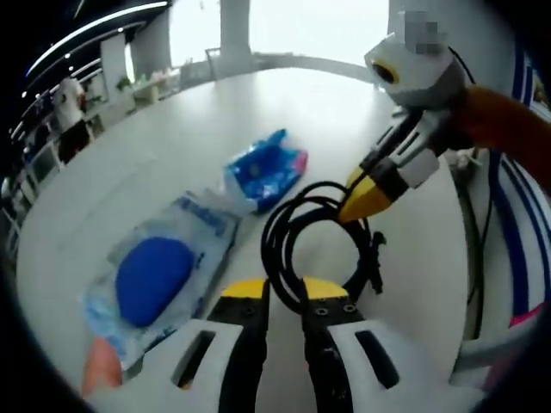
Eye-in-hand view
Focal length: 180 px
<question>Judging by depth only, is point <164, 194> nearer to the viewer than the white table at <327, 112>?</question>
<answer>Yep.</answer>
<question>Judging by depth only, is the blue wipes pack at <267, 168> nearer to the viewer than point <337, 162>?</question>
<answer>Yep.</answer>
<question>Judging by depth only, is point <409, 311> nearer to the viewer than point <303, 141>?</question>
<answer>Yep.</answer>
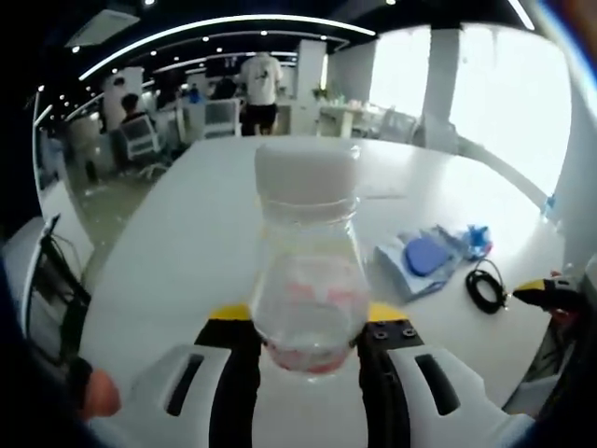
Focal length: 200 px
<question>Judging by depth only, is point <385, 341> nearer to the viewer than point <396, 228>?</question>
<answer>Yep.</answer>
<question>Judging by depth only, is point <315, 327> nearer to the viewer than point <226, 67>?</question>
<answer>Yep.</answer>
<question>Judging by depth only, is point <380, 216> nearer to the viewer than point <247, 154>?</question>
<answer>Yep.</answer>
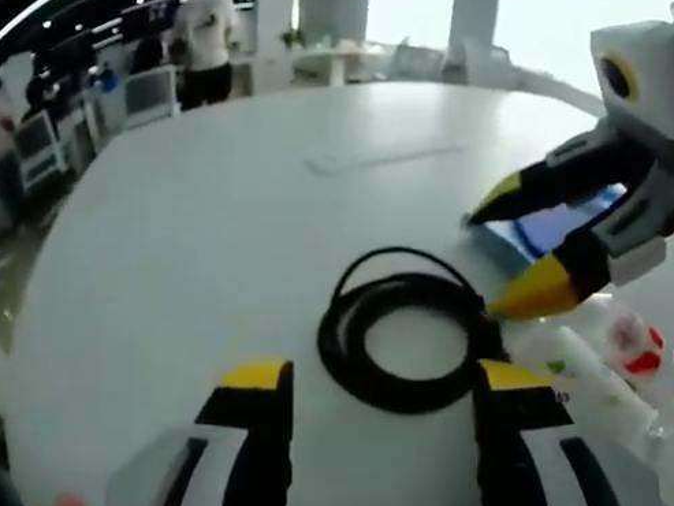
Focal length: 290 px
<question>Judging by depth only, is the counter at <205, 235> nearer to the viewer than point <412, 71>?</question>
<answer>Yep.</answer>
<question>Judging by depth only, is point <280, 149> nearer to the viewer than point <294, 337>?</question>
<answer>Nope.</answer>
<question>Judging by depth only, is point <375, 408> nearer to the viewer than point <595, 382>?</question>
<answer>Nope.</answer>
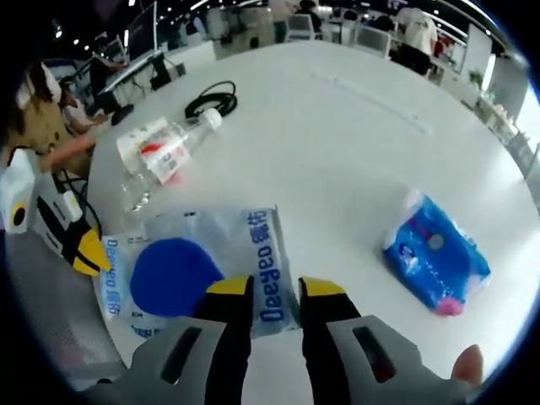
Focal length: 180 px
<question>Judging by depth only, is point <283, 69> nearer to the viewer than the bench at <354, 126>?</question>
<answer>Nope.</answer>
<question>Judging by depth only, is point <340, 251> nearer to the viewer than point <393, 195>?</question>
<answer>Yep.</answer>
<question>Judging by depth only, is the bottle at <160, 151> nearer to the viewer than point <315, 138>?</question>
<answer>Yep.</answer>
